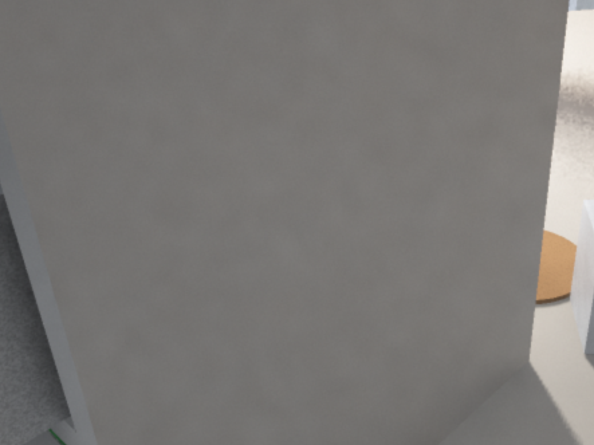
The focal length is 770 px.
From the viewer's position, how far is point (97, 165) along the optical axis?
227mm

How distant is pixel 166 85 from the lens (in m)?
0.233

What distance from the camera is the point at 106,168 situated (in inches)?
9.04

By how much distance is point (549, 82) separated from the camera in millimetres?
391

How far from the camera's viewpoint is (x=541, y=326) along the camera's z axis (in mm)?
529

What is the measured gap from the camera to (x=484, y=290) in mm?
420

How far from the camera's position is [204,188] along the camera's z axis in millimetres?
257

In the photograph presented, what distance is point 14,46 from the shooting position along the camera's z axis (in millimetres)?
200

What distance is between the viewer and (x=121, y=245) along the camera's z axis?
0.243m
